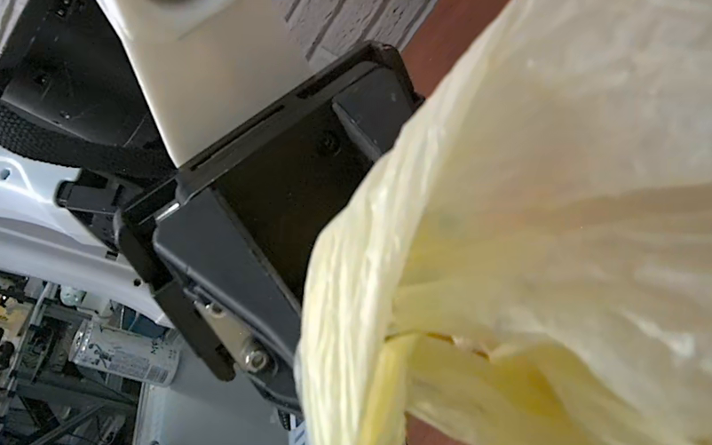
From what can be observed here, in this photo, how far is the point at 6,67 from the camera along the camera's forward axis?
9.12 inches

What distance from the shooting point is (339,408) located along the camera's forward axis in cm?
9.0

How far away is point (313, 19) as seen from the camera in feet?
2.303

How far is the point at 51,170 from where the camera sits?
12.21 inches

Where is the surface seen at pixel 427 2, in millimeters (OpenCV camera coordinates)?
(86, -255, 707)

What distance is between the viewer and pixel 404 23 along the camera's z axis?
72.2 cm

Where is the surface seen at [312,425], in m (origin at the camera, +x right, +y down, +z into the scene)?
(-0.007, 0.027, 0.093)

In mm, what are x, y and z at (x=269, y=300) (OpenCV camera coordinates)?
(-22, 17, 153)

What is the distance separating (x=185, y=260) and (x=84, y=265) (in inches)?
12.72

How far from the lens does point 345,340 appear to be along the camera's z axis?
0.302ft

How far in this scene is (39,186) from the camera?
1.051 ft

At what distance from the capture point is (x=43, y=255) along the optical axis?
436mm

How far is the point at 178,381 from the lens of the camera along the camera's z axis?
2.952ft
